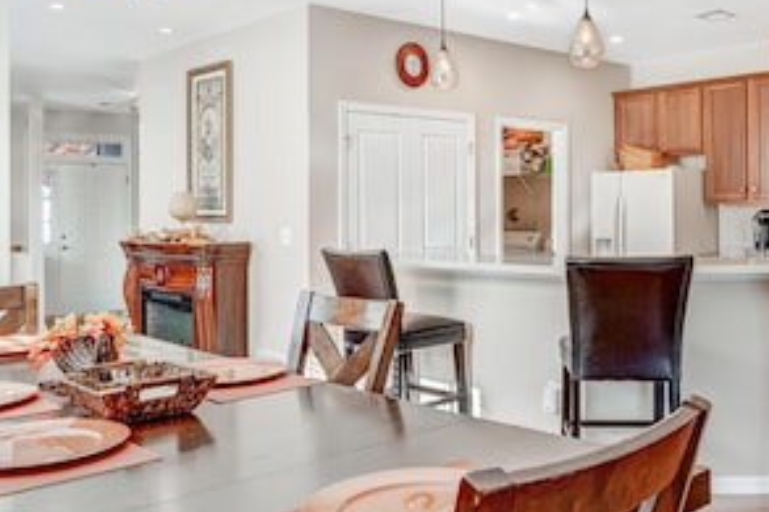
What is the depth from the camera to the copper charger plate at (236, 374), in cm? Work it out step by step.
Edges: (197, 367), (286, 367)
Actual span parallel to the image plane ≈ 22.0 cm
Apparent span = 286 - 197 = 89 px
Focal length ≈ 830 px
Depth = focal length * actual span / apparent span = 830 * 22.0 / 89 = 205.2 cm
